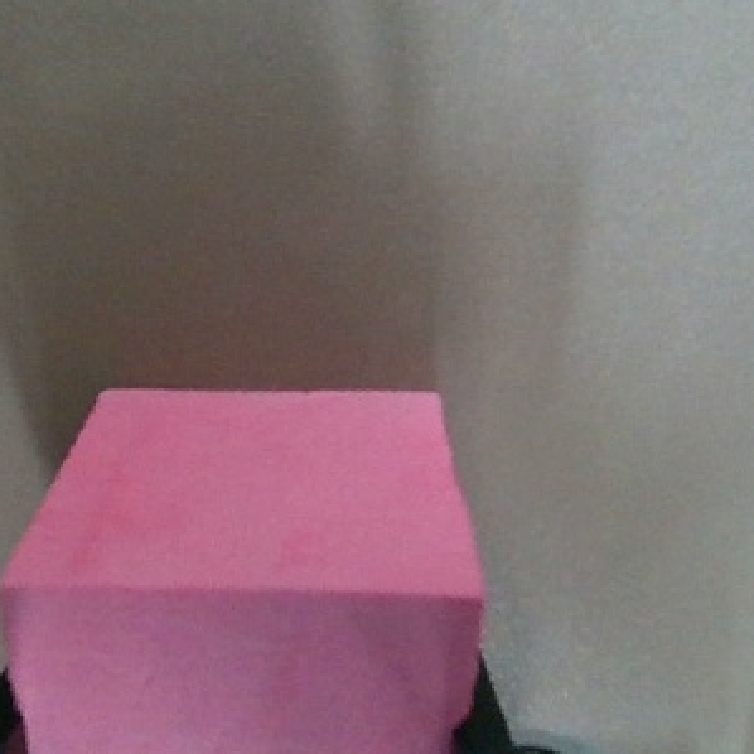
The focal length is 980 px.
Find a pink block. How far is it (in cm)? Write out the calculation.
Position in the image: (243, 581)
Opposite edges: (8, 661), (475, 661)
Size in pixels = 475 - 8 = 467 px
Actual size ~ 5.6 cm
Depth = focal length * actual size / size in pixels = 980 * 5.6 / 467 = 11.8 cm
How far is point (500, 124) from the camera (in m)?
0.153
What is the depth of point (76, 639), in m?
0.115
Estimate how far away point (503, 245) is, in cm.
16.0
